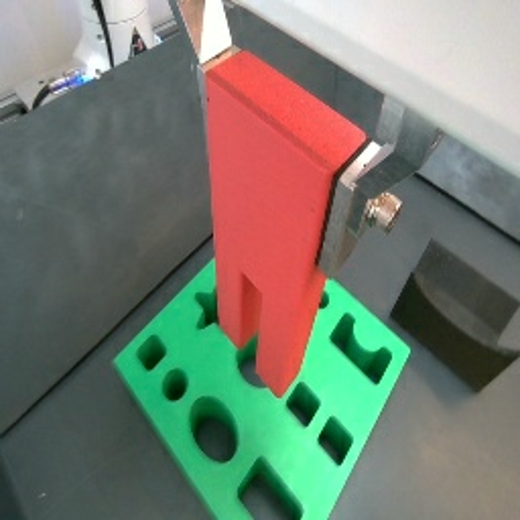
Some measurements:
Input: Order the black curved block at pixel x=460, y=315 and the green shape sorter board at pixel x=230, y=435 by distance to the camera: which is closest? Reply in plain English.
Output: The green shape sorter board is closer.
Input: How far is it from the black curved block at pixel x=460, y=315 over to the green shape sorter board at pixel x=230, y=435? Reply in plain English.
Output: Approximately 328 millimeters.
